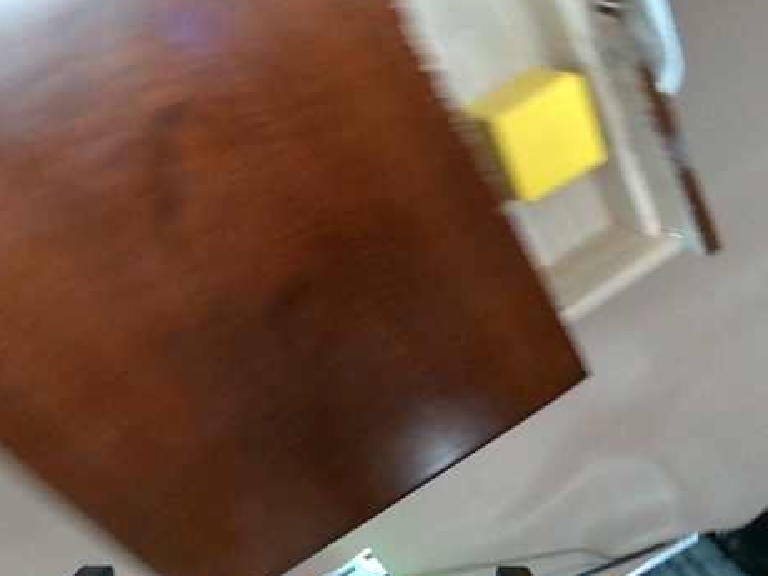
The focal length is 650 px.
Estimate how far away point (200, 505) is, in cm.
32.9
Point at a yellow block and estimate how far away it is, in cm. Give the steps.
Location: (538, 119)
Endpoints: (517, 79), (573, 178)
Span in pixels = √((573 - 517)² + (178 - 79)²) = 114 px
Real span ≈ 6.0 cm
Distance = focal length · real span / span in pixels = 650 · 6.0 / 114 = 34.2 cm
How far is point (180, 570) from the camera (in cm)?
34.5
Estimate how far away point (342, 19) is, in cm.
24.5
